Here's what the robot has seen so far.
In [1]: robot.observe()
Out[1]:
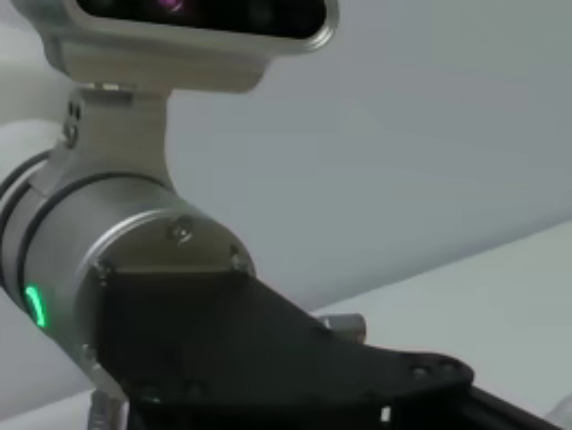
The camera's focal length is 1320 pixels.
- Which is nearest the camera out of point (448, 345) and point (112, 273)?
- Point (112, 273), by the look of it.
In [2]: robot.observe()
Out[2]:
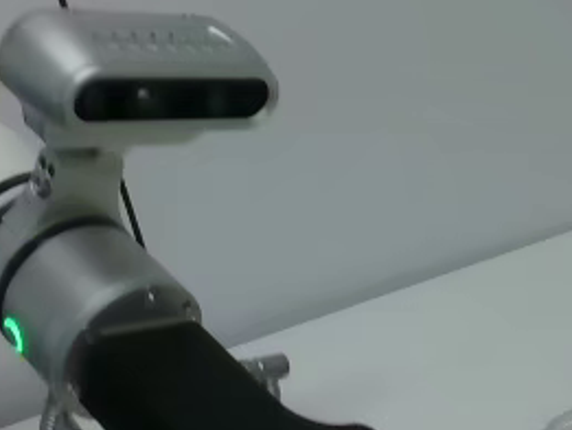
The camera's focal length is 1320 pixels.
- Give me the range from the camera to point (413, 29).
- 834mm or so.
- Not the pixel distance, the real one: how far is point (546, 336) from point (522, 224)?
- I'd say 176mm.
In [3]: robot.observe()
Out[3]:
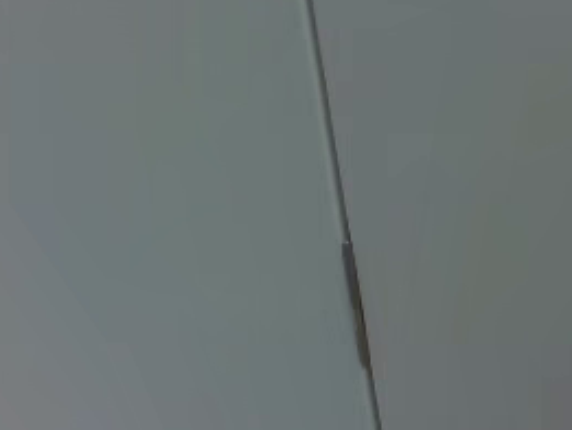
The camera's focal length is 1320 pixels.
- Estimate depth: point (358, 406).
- Close to 491mm.
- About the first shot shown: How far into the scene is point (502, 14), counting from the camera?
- Maybe 846mm.
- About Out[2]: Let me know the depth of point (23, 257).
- Roughly 480mm from the viewpoint.
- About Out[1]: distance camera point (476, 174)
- Estimated at 868mm.
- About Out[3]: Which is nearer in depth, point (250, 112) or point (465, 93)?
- Point (465, 93) sits closer.
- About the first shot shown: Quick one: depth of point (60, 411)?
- I'd say 814mm.
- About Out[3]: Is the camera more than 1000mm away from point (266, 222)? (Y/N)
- N
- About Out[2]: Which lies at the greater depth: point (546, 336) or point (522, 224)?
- point (522, 224)
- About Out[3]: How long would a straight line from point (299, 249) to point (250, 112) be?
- Just about 54mm.
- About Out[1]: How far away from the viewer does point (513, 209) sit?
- Maybe 878mm.
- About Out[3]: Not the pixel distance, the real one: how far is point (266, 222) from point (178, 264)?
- Just about 62mm.
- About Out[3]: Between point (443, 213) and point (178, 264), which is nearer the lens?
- The closer one is point (443, 213).
